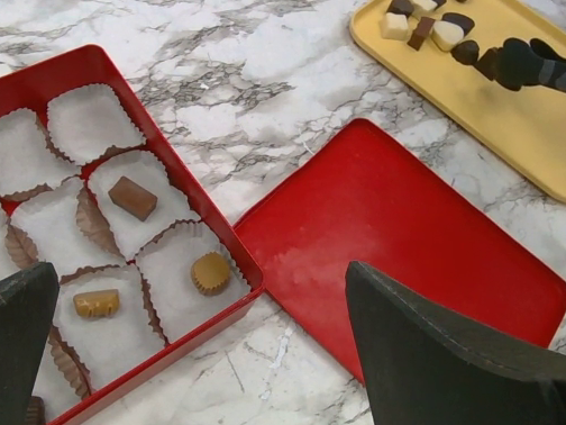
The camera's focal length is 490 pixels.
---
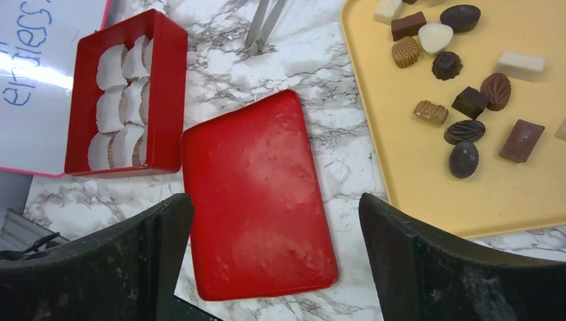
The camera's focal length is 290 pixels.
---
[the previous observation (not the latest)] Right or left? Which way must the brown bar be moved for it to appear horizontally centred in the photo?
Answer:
Right
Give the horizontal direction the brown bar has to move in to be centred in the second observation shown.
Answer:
Left
